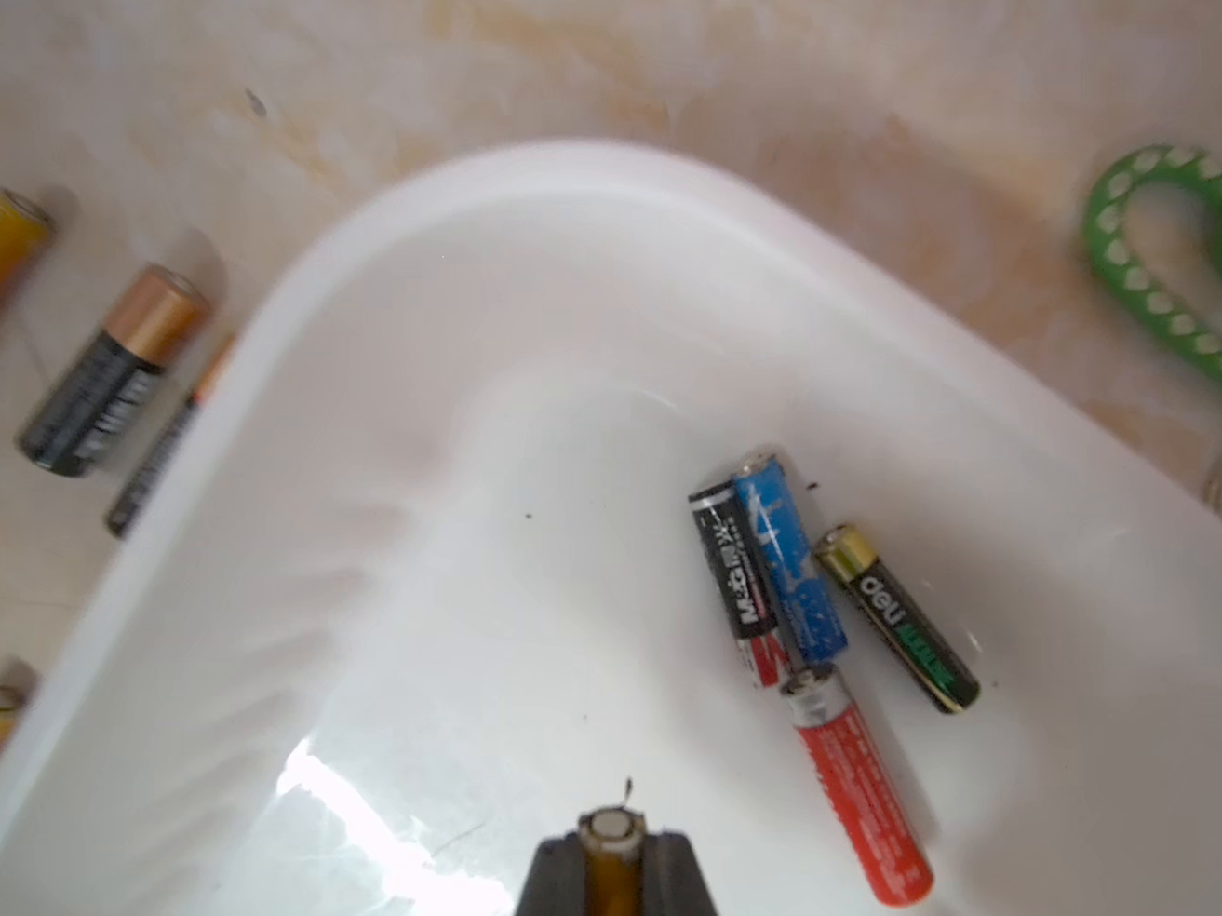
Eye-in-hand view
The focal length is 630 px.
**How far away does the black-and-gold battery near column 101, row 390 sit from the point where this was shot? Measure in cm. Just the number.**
13.9

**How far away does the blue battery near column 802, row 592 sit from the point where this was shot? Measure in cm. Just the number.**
12.9

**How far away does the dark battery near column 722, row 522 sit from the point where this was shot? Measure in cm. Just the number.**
12.9

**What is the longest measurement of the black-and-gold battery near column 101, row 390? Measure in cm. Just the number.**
5.1

